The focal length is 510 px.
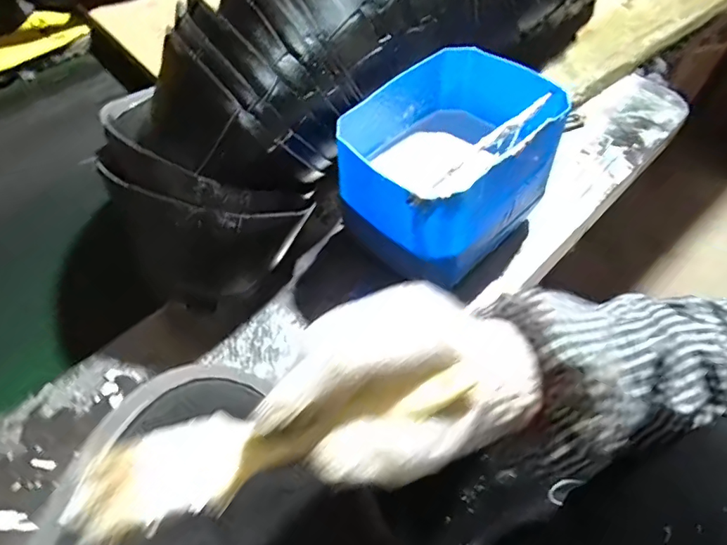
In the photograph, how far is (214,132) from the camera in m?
0.407

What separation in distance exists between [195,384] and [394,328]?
14.3cm

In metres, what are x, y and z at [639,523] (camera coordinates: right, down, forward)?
(0.140, 0.128, 0.259)

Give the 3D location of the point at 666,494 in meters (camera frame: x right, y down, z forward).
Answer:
(0.154, 0.113, 0.260)

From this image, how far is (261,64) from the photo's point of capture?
389 millimetres

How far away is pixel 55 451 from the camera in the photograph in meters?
0.384

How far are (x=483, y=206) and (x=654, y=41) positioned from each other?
0.528 m

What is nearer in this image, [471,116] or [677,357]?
[677,357]

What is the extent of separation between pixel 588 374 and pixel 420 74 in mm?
347

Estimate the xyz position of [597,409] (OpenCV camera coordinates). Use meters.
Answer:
(0.108, 0.063, 0.237)

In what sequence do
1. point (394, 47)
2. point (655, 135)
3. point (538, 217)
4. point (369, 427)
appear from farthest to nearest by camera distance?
point (538, 217) → point (655, 135) → point (394, 47) → point (369, 427)

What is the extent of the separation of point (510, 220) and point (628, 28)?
1.514 ft

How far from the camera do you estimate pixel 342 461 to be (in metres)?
0.186

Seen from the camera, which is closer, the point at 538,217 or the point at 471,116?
the point at 471,116

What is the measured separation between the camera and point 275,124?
39.7cm

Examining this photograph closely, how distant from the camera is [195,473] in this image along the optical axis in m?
0.212

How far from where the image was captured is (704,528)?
0.772 feet

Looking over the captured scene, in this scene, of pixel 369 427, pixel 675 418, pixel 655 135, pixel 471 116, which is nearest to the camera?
pixel 369 427

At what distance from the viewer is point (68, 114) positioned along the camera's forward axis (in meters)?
0.666

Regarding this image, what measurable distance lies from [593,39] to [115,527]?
746 millimetres

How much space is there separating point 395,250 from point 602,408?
0.237 metres

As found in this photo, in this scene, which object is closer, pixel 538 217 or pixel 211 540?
pixel 211 540

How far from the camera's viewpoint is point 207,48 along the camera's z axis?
389 millimetres
